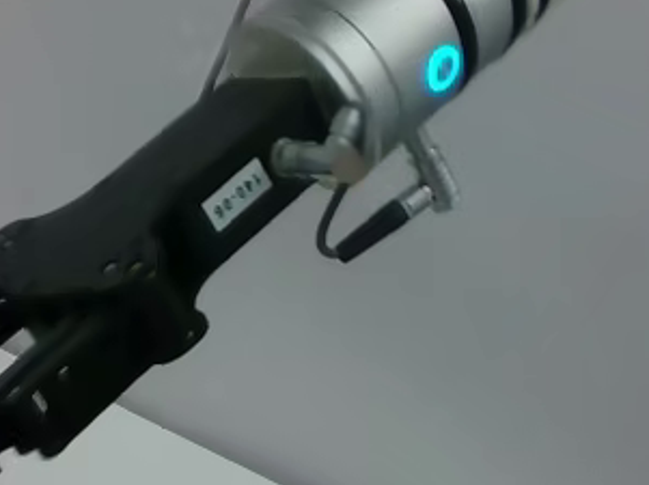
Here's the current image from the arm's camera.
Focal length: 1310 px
Query: What's the depth to the surface at 162,35? (in mm)
Result: 802mm
Query: Estimate, in the real 3D scene, the distance from the surface at 367,326 to the surface at 490,317. (in mm)
Result: 73mm
Query: How far is the surface at 367,326 from me, looking through this camera? (in mm)
Result: 800mm
Query: the surface at 574,22 further than 300mm from cam
(Y/N)
Result: Y
Query: Estimate the real-world distance between the surface at 162,35 and the surface at 574,22. (in mm)
Result: 240mm
